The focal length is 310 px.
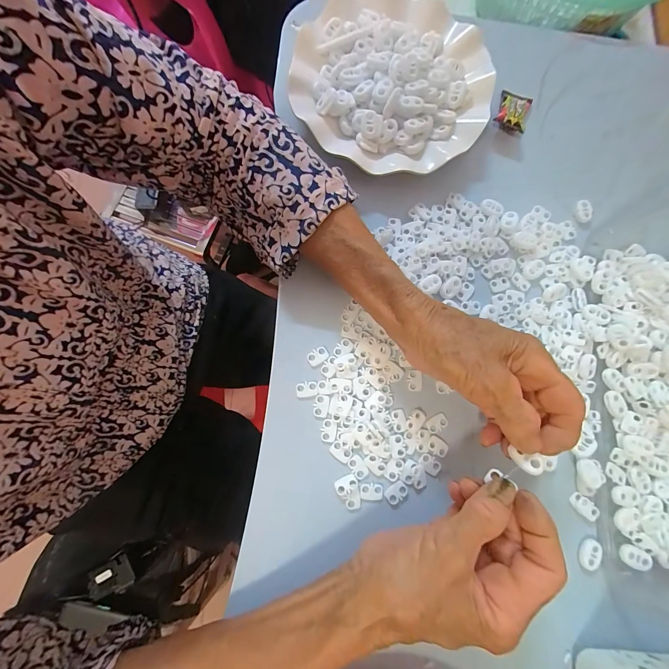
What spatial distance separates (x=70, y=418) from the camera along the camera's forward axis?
0.240 metres

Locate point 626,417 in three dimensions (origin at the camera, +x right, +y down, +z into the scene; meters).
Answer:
(0.242, 0.069, 0.253)

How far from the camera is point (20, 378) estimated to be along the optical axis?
19.8 cm

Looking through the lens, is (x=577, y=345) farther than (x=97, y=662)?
Yes

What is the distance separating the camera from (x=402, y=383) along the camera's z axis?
0.263 m

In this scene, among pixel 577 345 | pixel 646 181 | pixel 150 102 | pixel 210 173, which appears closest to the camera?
pixel 150 102

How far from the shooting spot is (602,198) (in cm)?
30.2

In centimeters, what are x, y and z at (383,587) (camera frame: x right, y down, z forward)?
(2.6, 13.6, 16.4)

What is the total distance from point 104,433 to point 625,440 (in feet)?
1.533

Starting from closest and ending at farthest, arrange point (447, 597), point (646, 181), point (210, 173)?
point (447, 597)
point (210, 173)
point (646, 181)

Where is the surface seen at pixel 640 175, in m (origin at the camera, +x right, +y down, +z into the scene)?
(0.306, -0.159, 0.306)

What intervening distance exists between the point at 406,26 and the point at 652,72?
0.900 ft

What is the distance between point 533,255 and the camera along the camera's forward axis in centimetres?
28.5

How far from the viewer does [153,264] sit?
37.0 centimetres

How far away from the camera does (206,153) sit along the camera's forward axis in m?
0.225

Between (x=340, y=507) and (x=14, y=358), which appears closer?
(x=14, y=358)

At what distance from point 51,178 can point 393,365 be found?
0.262 m

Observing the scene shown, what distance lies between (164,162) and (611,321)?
381mm

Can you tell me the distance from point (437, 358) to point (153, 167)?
240mm

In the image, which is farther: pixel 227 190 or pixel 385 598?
pixel 227 190

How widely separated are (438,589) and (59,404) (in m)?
0.277

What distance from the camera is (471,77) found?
291mm

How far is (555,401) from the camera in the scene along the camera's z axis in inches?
7.65
